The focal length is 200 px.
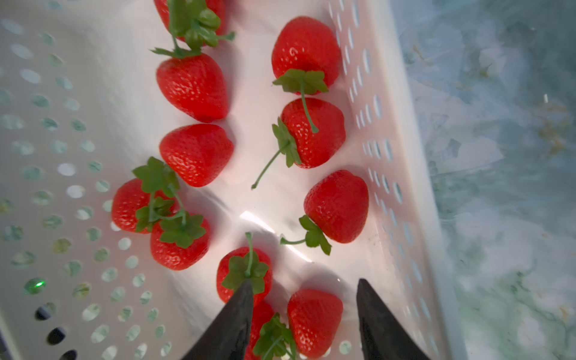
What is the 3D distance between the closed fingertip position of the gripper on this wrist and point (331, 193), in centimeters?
5.5

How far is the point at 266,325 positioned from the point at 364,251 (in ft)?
0.290

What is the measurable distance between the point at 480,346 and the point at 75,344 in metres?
0.280

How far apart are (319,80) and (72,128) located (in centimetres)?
18.0

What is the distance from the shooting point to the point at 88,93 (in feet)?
0.523

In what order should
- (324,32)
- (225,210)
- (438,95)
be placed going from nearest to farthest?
(324,32), (438,95), (225,210)

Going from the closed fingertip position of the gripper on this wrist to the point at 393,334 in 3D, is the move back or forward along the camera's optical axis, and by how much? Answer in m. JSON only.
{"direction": "back", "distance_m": 0.032}

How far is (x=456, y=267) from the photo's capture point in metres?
0.146

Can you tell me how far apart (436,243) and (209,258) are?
168 millimetres

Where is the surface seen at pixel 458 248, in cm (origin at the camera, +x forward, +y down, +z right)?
(14.4, 4.8, 11.6)

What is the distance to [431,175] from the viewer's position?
14.1 cm

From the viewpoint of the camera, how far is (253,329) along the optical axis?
142mm

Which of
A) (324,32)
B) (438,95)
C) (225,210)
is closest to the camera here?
(324,32)

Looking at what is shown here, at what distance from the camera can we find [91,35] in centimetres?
15.4

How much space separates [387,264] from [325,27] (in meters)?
0.153

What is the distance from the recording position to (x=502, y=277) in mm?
142

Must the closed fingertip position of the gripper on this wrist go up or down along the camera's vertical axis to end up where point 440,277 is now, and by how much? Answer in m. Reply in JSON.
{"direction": "up", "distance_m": 0.019}

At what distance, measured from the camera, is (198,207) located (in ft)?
0.545

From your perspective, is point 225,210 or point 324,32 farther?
point 225,210

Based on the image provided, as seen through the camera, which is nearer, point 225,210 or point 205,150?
point 205,150

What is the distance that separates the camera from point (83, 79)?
6.25 inches

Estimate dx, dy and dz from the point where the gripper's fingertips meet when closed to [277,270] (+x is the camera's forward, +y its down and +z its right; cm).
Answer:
(7.0, 2.1, -1.7)

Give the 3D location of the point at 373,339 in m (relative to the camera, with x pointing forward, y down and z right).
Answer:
(0.072, 0.055, 0.027)

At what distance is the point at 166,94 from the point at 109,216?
10.1 cm

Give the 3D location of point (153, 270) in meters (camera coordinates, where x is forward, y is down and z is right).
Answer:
(0.172, 0.075, -0.124)

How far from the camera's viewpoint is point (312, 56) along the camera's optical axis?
0.370 ft
